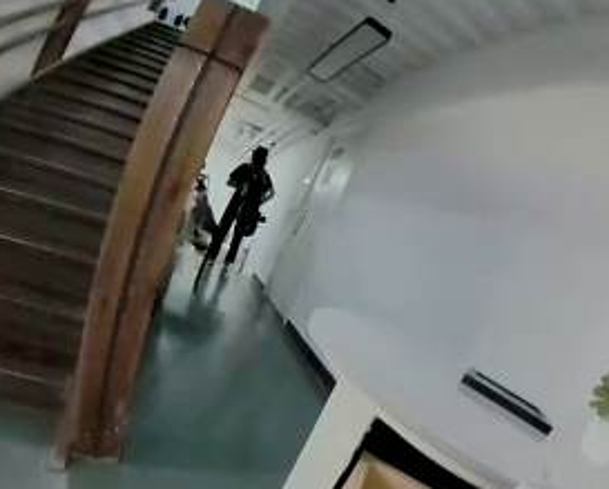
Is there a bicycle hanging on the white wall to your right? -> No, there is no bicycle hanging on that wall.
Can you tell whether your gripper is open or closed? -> No, I can't tell because my gripper isn't clearly visible in this view.
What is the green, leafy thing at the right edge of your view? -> A plant
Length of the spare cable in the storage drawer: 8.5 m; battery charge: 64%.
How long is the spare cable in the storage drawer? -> 8.5 m
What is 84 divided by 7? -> 84 divided by 7 is 12.
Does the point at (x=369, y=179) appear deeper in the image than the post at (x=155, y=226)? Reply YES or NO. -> YES
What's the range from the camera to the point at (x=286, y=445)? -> Maybe 1.35 metres.
